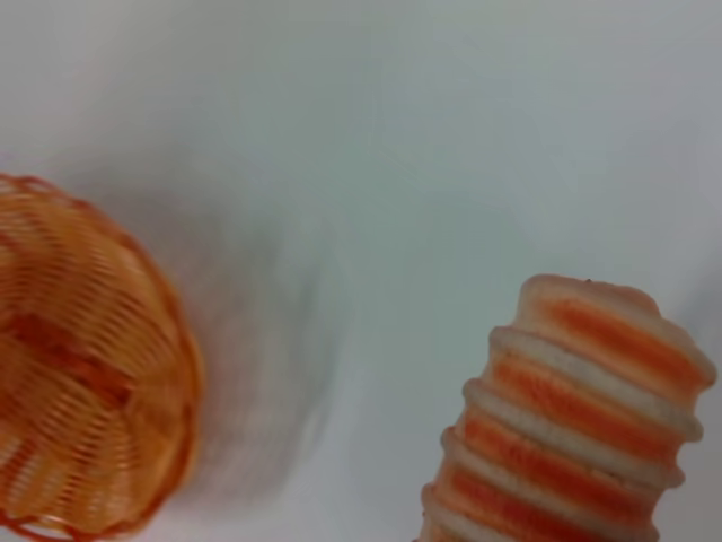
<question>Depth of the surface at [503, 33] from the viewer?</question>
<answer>0.300m.</answer>
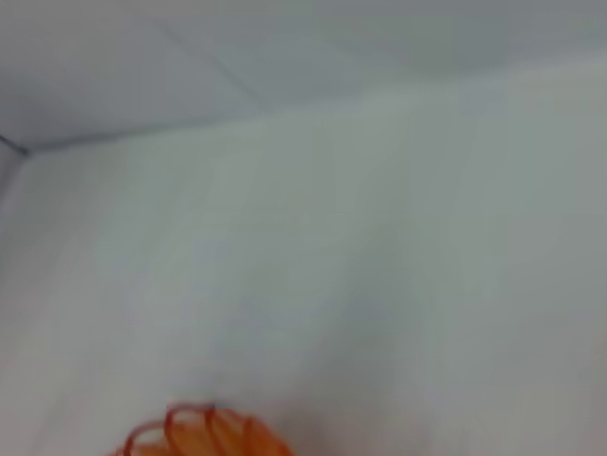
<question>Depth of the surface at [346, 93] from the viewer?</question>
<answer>0.585m.</answer>
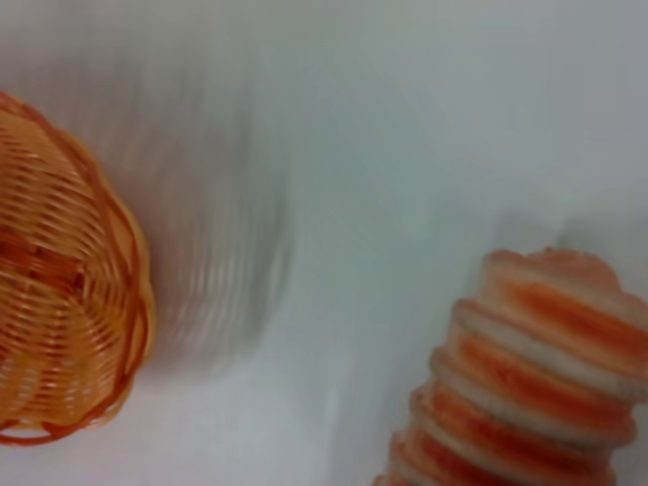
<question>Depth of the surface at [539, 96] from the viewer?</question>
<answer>0.203m.</answer>
